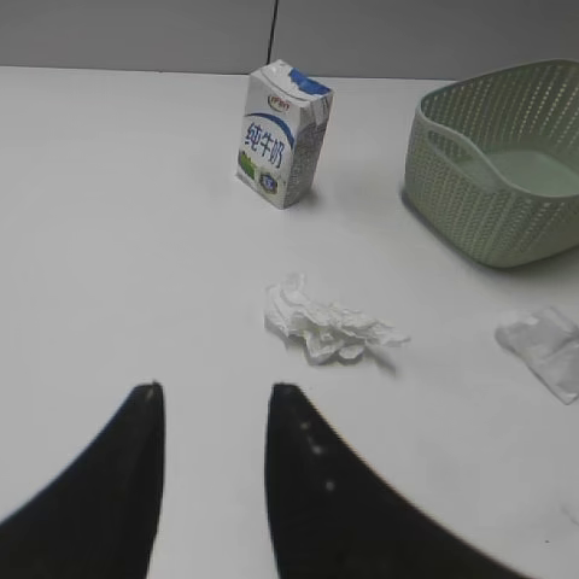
Euclidean distance to the paper at (332, 331) from fingertips	11.2 in
